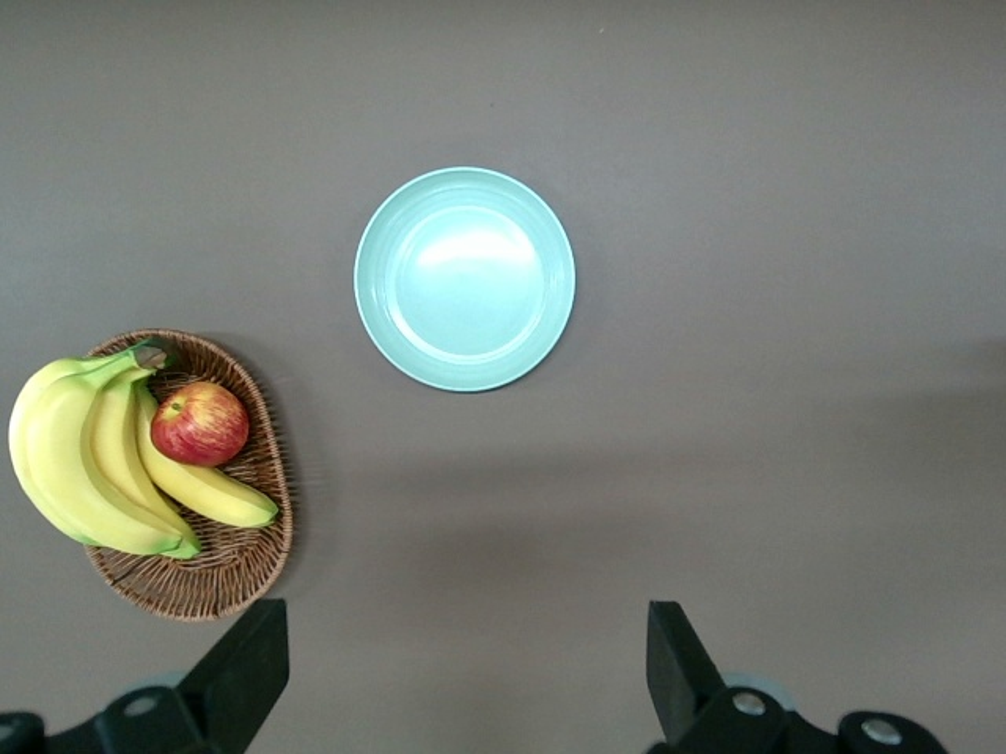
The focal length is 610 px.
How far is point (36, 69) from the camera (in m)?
0.557
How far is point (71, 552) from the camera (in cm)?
60.4
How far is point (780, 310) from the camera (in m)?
0.559
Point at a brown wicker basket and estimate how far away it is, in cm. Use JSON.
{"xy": [239, 564], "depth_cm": 58.8}
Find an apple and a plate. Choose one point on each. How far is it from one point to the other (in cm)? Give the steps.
Apple: pixel (200, 423), depth ≈ 51.1 cm
Plate: pixel (466, 274), depth ≈ 56.2 cm
Gap across the image ≈ 25.9 cm
Depth gap = 56.2 - 51.1 = 5.1 cm
Total distance = sqrt(gap across the image^2 + depth gap^2) = sqrt(25.9^2 + 5.1^2) = 26.4 cm
